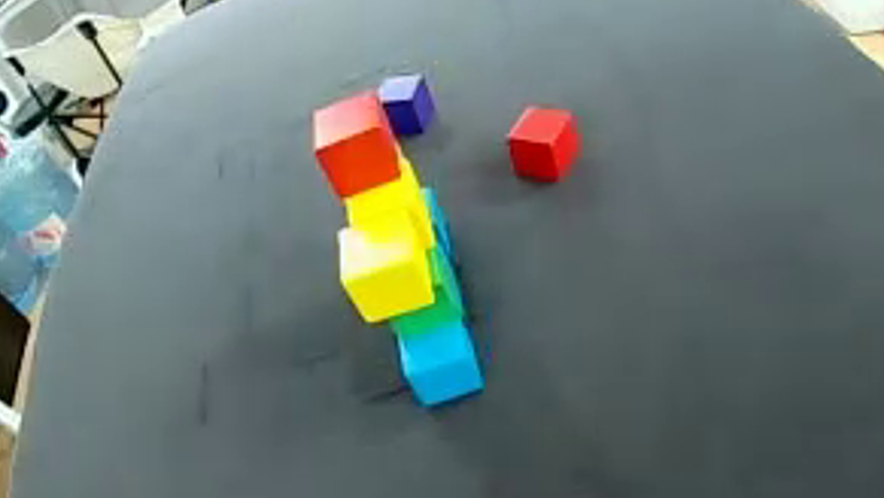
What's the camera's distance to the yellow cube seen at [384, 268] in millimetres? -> I'd estimate 243 mm.
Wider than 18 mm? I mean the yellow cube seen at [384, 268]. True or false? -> true
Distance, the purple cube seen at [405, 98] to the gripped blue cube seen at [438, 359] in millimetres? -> I get 214 mm.
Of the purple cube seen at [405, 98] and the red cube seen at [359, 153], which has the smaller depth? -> It's the red cube.
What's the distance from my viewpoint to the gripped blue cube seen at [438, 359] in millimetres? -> Approximately 286 mm.
